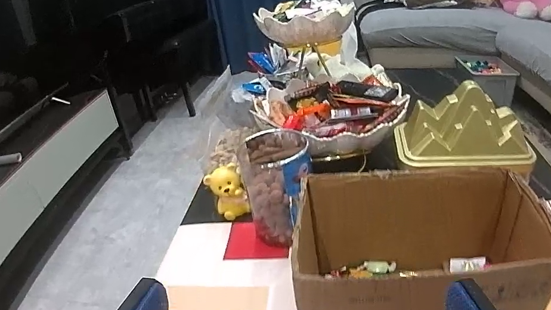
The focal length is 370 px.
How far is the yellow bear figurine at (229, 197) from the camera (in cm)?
60.5
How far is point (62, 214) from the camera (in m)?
1.376
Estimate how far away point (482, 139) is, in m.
0.463
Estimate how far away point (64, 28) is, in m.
1.403
